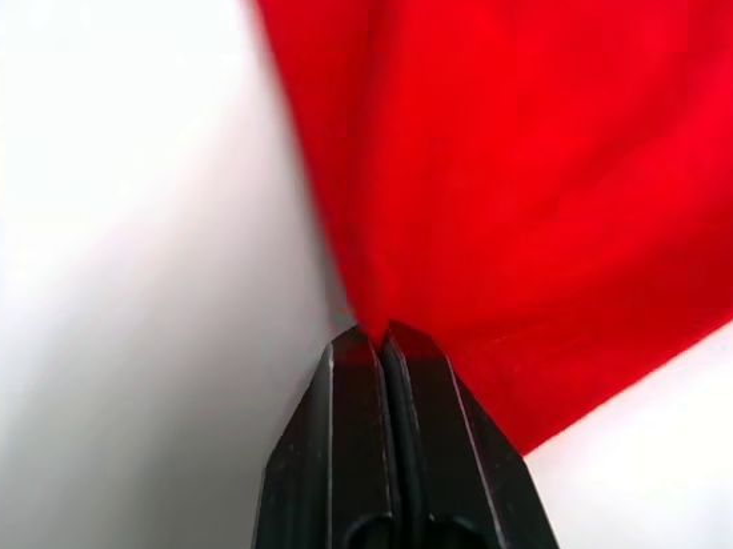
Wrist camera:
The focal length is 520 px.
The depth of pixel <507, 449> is 0.065 m.
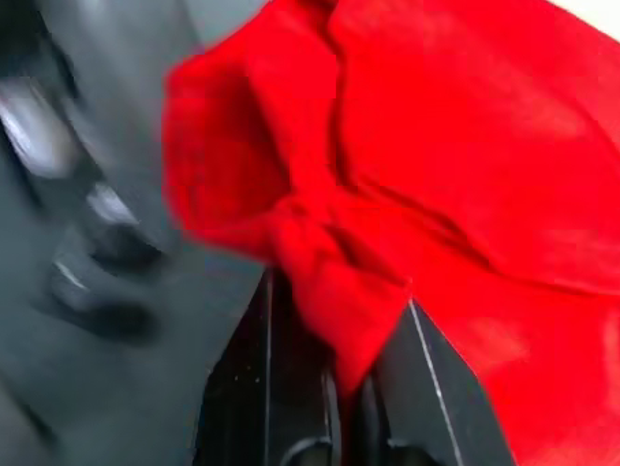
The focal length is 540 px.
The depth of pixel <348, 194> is 0.095 m.
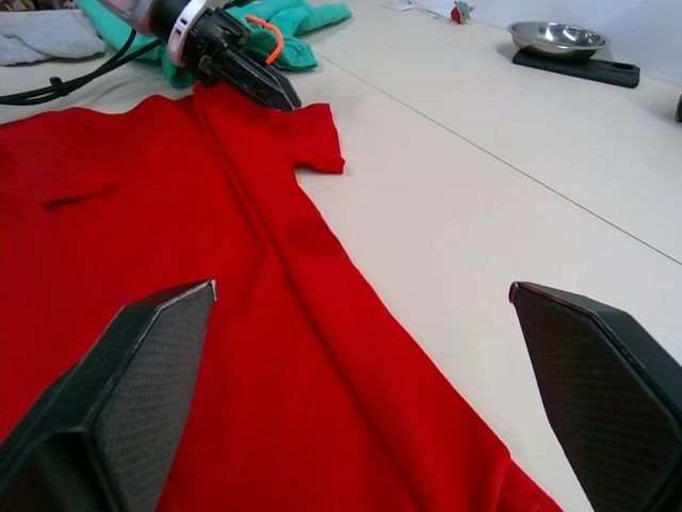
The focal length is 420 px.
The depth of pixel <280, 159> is 0.331 m.
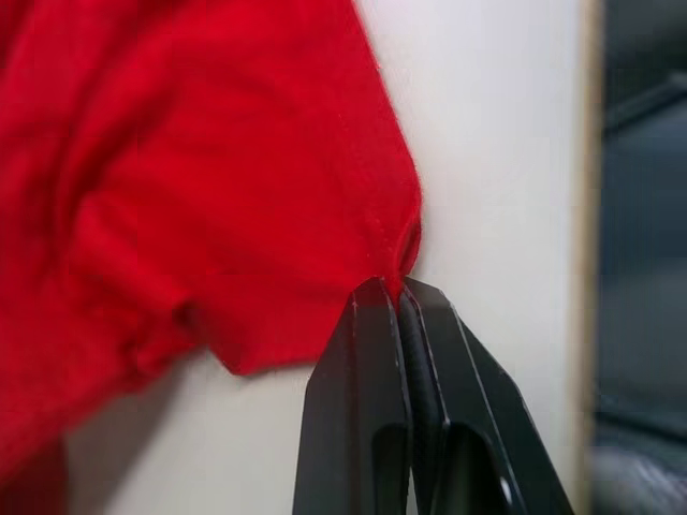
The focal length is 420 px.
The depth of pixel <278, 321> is 0.110 m.
